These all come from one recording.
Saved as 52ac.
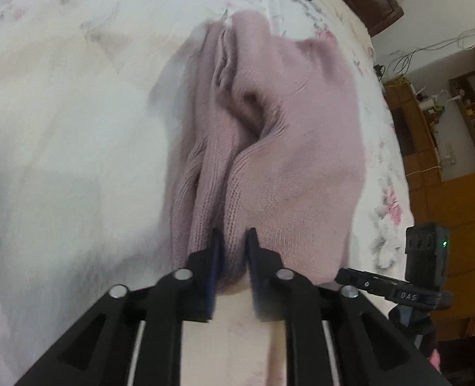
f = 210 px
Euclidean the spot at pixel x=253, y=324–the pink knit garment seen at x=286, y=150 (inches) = 5.2
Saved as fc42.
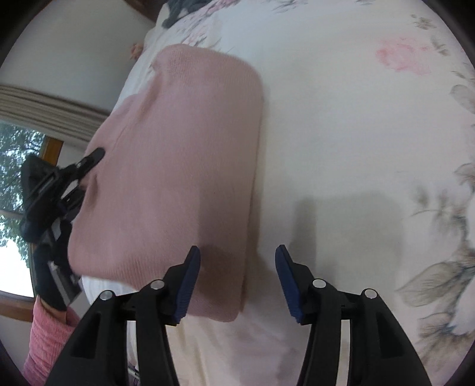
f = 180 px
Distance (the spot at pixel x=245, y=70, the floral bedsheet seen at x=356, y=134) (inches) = 5.5
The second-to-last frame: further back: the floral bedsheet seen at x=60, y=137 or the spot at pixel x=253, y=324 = spot at pixel x=253, y=324
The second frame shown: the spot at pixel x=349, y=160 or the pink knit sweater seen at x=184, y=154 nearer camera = spot at pixel x=349, y=160
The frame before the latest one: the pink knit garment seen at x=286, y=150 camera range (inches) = 5.5
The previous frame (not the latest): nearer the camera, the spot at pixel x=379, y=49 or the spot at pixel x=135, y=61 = spot at pixel x=135, y=61
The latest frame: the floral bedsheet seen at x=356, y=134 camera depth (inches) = 4.6
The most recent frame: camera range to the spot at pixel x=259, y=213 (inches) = 6.5
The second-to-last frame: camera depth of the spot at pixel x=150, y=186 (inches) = 4.8
